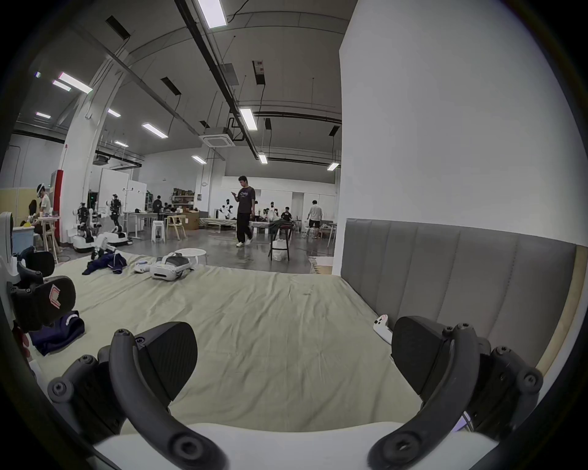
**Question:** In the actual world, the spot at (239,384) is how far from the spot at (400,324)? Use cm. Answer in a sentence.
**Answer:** The estimated distance from the spot at (400,324) to the spot at (239,384) is 38.0 cm.

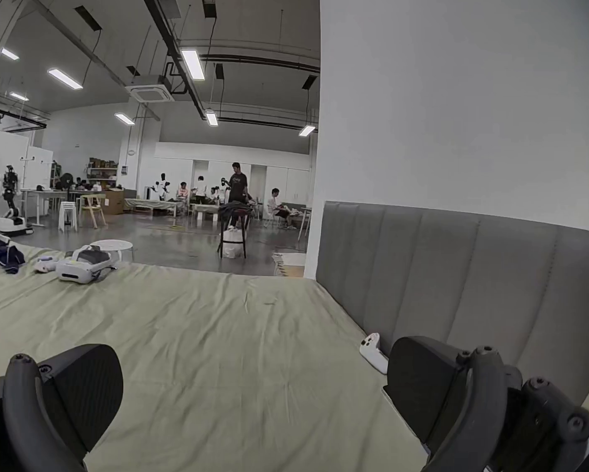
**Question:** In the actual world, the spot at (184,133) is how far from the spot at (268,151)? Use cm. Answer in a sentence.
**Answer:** The estimated distance from the spot at (268,151) to the spot at (184,133) is 289.0 cm.

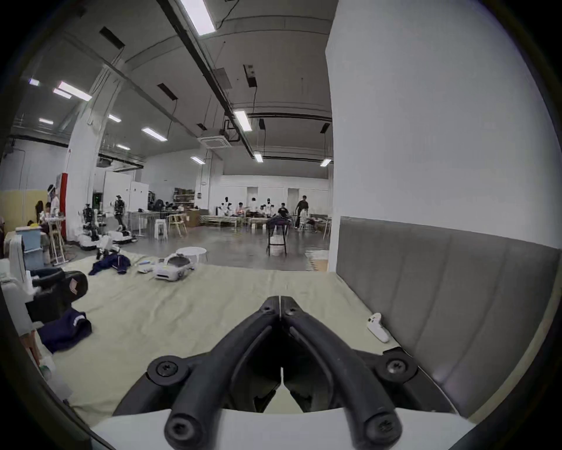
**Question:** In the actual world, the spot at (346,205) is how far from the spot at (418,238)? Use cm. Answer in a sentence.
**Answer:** The estimated distance from the spot at (418,238) to the spot at (346,205) is 79.3 cm.

